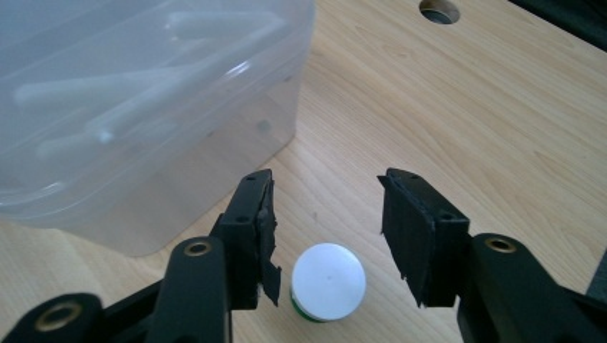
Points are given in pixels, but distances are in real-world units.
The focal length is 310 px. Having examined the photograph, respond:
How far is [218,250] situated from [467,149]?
0.878 ft

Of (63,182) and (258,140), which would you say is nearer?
(63,182)

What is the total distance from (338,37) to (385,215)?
0.919ft

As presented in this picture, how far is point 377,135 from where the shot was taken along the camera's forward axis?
0.907 feet

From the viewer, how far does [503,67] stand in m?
0.329

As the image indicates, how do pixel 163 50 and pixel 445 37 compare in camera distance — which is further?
pixel 445 37

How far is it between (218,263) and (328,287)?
4.40 inches

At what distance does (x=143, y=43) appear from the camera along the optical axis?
31.0 centimetres

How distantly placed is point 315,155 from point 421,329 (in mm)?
149

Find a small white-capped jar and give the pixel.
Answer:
(329,280)

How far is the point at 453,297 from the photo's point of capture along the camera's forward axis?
7.5 centimetres

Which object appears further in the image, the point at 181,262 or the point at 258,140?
the point at 258,140

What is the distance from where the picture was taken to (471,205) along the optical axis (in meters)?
0.250

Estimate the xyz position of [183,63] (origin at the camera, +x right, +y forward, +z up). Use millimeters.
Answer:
(-54, 140, 49)

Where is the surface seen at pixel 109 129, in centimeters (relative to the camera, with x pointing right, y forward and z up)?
(-7.5, 12.0, 1.6)

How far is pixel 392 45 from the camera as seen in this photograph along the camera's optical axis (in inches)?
13.11

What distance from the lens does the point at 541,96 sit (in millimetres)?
312

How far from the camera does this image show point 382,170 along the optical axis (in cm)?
25.9
